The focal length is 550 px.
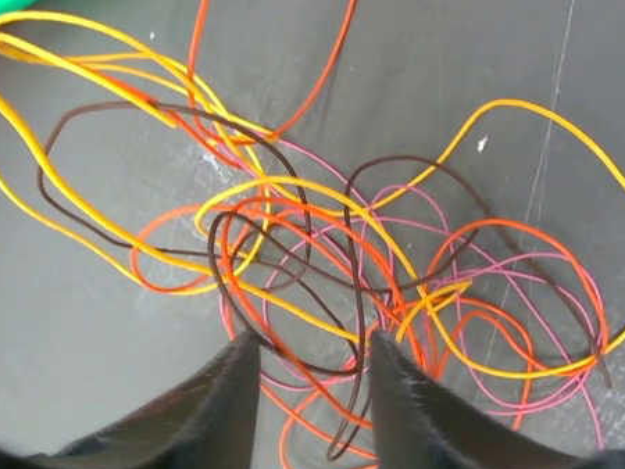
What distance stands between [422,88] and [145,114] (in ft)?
0.459

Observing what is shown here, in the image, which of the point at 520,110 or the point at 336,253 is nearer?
the point at 520,110

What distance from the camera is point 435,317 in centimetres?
23.6

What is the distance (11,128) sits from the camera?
313mm

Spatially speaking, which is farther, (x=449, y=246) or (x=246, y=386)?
(x=449, y=246)

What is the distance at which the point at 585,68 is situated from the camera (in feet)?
0.686

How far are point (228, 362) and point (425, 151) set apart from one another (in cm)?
14.9

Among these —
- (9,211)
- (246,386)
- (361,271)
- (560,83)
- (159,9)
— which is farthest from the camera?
(9,211)

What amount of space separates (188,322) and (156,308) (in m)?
0.020

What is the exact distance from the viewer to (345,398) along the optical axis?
10.01 inches

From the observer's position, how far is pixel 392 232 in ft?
0.787

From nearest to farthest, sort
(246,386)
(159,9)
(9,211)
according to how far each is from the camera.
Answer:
1. (246,386)
2. (159,9)
3. (9,211)

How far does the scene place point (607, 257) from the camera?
0.210 meters

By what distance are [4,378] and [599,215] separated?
33.9cm

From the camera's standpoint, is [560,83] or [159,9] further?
[159,9]

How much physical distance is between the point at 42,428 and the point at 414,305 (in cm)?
24.1

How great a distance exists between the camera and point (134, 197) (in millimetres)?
287

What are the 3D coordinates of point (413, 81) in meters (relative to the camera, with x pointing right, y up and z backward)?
(0.043, 0.064, -0.233)

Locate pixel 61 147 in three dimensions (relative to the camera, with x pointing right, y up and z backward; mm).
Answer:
(-136, 47, -301)

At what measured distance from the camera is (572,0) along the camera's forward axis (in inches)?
8.24

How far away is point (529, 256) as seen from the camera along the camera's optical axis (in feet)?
0.722

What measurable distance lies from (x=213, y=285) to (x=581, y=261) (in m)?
0.169

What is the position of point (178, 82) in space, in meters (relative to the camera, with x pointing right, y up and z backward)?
(-0.065, 0.074, -0.272)
